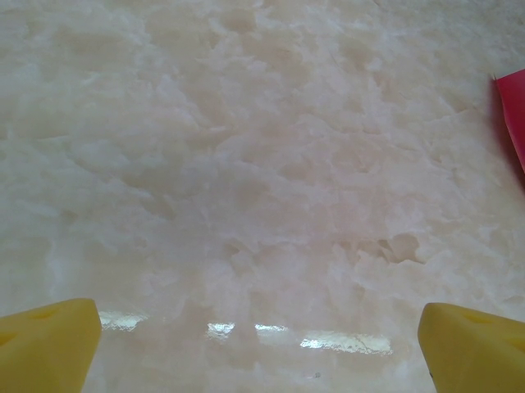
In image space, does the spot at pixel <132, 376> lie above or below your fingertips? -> below
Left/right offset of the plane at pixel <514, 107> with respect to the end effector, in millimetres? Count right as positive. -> +274
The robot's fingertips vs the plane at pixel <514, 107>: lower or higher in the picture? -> lower
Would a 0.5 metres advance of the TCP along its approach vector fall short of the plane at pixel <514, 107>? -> no
